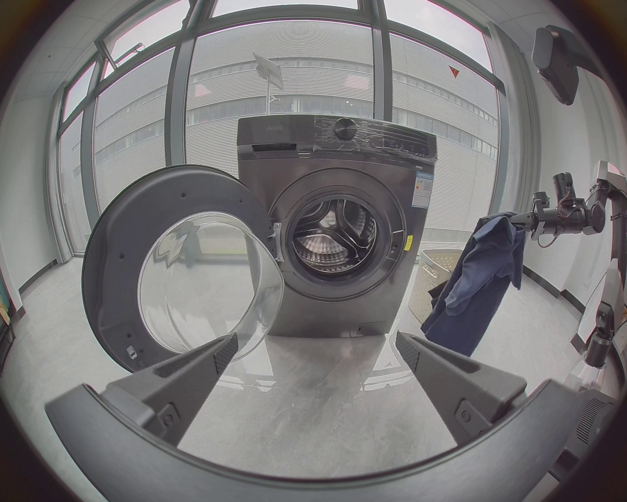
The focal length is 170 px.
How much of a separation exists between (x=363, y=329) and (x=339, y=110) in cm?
133.4

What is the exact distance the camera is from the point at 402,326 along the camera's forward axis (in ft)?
2.538

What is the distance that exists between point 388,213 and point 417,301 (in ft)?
1.994

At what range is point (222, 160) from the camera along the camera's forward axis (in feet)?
3.494

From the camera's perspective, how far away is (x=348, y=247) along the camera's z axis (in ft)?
2.705

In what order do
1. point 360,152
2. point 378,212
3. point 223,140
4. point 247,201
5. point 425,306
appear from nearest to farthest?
point 247,201 < point 360,152 < point 378,212 < point 425,306 < point 223,140

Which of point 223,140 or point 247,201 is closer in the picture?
point 247,201

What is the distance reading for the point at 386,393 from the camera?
0.472 m

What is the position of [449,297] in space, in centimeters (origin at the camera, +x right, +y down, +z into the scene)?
(32.3, 11.2, 32.7)

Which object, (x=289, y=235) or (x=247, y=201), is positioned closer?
(x=247, y=201)

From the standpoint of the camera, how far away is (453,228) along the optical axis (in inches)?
53.76

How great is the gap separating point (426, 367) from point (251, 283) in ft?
1.267

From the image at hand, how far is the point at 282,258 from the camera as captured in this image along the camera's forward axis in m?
0.546

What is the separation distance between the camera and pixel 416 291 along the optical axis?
2.686 feet

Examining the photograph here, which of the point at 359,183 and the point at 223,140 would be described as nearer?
the point at 359,183

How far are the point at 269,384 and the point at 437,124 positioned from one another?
1.963 meters

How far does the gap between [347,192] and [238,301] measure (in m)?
0.402

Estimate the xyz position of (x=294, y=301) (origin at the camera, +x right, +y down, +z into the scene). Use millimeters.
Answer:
(-70, 191, 615)

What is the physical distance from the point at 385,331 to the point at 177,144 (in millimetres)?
1756

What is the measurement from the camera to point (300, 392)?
19.46 inches

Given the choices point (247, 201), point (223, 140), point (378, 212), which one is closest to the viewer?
point (247, 201)

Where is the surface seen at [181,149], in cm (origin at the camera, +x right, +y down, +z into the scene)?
(-97.6, -75.5, 94.6)

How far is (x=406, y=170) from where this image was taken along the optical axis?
1.390ft
